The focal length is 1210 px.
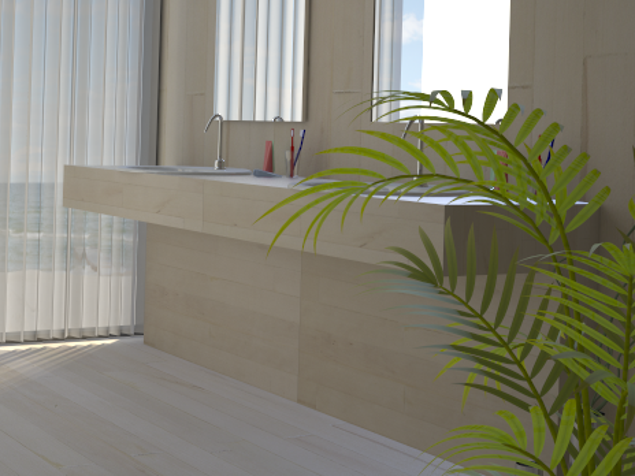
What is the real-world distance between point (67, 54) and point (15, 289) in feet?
3.33

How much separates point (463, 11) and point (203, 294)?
169 cm

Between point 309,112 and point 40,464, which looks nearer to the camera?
point 40,464

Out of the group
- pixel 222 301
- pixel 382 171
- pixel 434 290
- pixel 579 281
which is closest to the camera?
pixel 434 290

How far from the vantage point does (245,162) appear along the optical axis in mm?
4798

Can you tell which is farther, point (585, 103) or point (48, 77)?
point (48, 77)

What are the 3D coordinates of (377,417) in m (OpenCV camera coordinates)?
(0.18, 0.56, 3.92)

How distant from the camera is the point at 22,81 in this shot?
4.93 m

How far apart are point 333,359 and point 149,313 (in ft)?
4.45

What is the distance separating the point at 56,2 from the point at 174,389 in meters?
1.74

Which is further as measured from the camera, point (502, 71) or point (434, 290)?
point (502, 71)

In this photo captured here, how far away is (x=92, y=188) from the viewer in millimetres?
4745

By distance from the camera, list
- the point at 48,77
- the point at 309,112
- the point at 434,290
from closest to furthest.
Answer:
1. the point at 434,290
2. the point at 309,112
3. the point at 48,77

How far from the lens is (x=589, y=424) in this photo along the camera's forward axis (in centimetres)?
171

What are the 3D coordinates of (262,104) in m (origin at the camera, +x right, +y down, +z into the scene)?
(-0.21, -0.51, 4.64)

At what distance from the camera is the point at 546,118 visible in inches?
136

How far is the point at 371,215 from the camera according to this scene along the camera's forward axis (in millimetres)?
3250

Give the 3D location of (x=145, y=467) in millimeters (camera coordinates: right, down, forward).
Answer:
(-478, 633, 3401)

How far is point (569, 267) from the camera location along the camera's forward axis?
1518mm

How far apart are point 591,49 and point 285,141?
4.98ft

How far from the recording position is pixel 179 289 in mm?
4991

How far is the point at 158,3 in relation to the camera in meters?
5.22

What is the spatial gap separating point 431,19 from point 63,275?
6.86 feet
